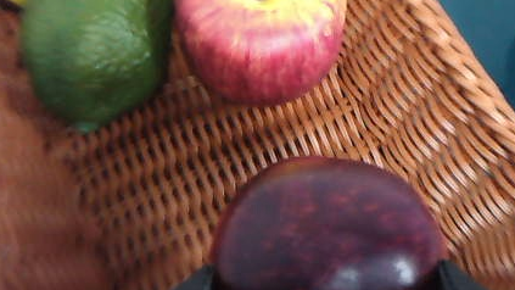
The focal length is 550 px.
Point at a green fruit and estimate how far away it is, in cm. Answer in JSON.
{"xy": [95, 24], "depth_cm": 20.9}
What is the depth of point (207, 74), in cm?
22.2
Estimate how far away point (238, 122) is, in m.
0.26
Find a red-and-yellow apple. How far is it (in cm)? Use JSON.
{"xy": [261, 7], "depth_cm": 20.7}
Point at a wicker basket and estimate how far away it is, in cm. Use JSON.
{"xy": [441, 115], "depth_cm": 23.0}
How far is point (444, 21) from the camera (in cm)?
22.8
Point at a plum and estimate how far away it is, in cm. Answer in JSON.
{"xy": [328, 272], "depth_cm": 10.7}
